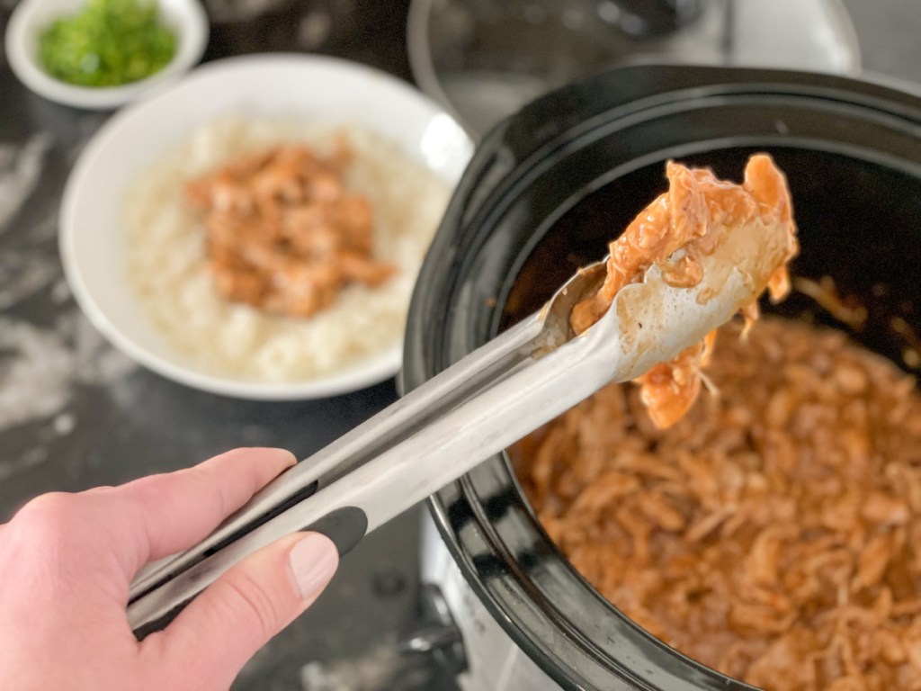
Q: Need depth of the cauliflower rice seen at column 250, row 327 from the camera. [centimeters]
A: 68.0
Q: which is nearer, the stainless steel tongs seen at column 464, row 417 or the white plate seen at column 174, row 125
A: stainless steel tongs
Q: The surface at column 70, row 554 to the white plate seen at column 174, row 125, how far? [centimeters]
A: 39.9
